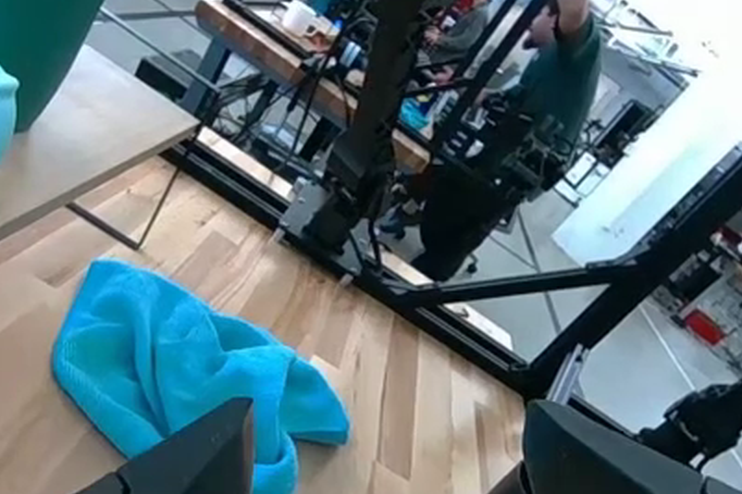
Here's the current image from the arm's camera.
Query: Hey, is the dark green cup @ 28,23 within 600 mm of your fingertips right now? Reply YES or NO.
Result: YES
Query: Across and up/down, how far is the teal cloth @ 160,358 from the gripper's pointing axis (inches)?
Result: 5.9 in left; 4.8 in down
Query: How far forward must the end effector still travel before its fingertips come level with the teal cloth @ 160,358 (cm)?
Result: ~31.6 cm
